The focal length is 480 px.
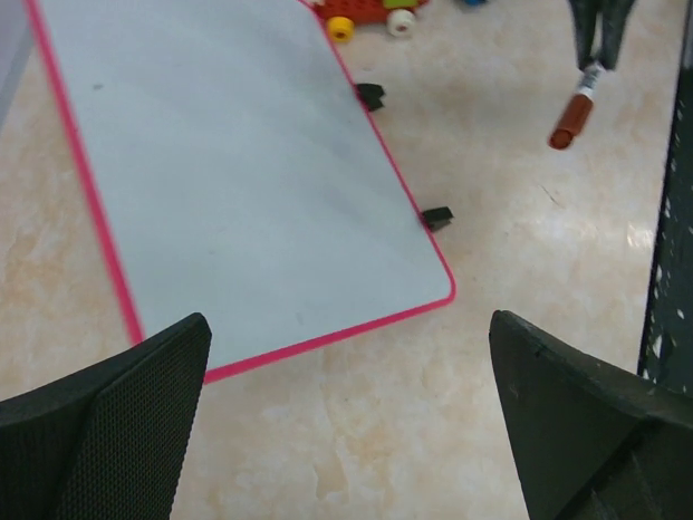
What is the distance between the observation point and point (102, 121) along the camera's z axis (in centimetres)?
27.6

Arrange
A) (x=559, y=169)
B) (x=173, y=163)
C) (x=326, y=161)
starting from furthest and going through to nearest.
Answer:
(x=559, y=169) > (x=326, y=161) > (x=173, y=163)

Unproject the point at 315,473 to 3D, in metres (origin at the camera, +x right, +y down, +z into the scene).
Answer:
(-0.028, 0.193, 0.435)

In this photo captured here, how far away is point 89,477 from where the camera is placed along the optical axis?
0.08 meters

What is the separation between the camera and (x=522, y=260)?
0.45 meters

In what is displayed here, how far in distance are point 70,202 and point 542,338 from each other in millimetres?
538

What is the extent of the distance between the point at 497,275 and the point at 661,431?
39.5 cm

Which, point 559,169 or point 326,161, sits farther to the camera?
point 559,169

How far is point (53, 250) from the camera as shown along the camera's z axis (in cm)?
51.2

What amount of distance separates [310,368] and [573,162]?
320mm

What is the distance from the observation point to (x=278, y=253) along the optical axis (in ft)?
1.02

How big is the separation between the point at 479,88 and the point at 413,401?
0.32 m

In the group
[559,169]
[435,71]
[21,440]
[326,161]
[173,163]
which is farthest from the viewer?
[435,71]

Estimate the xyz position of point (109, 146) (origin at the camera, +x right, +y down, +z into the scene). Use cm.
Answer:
(-13.3, -6.4, 27.1)

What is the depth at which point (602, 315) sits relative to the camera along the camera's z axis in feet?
1.42

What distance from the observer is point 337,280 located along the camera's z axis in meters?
0.33

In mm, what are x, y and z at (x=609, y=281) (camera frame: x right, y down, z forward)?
(241, 20, 436)

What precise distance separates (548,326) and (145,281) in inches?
13.64

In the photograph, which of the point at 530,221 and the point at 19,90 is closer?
the point at 530,221

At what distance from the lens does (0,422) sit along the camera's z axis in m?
0.07

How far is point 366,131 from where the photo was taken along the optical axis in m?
0.45

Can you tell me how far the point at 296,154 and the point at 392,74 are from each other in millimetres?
196

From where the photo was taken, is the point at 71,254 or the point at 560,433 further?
the point at 71,254
